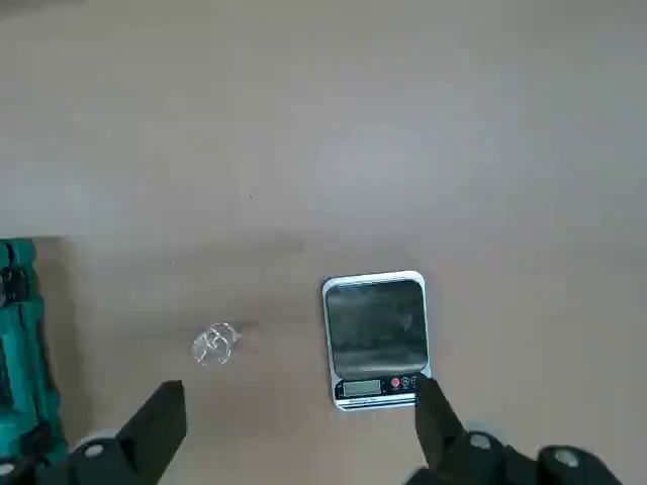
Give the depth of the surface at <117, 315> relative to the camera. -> 22.8 inches
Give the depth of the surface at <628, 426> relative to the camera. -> 23.8 inches
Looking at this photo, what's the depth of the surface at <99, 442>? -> 3.8 inches
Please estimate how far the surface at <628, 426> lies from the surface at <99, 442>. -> 30.3 inches
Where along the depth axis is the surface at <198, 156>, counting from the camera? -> 21.8 inches
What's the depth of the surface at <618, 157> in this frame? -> 22.0 inches
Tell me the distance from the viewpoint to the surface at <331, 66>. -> 21.4 inches
